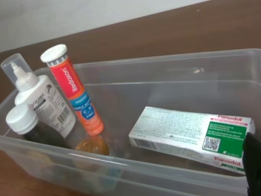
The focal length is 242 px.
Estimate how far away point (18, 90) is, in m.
0.353
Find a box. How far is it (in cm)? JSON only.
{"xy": [191, 136], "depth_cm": 24.4}
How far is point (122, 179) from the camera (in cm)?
19.9
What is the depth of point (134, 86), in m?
0.321
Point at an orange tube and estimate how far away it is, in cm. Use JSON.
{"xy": [70, 97], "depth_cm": 31.9}
